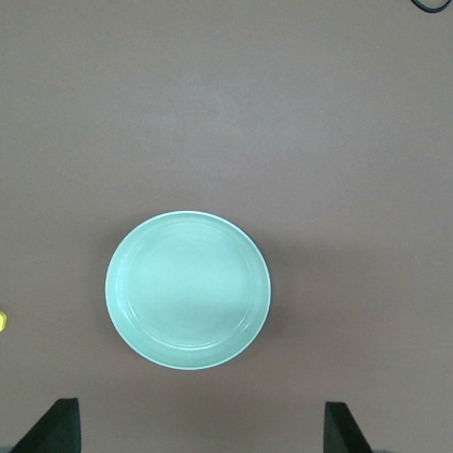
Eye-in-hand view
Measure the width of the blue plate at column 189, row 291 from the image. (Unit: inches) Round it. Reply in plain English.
The blue plate at column 189, row 291 measures 8 inches across.
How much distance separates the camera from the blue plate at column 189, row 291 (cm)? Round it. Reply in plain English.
The blue plate at column 189, row 291 has a depth from the camera of 52 centimeters.
